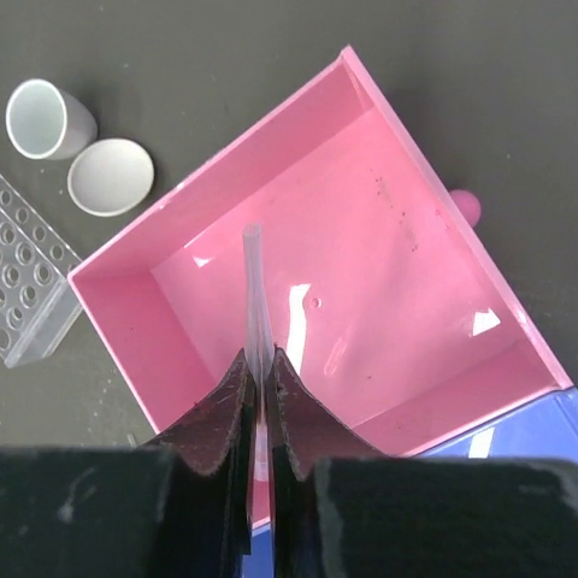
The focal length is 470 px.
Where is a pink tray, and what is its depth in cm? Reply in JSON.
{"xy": [400, 322], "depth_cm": 25.2}
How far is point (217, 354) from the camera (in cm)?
28.8
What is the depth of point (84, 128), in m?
0.28
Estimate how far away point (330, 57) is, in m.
0.25
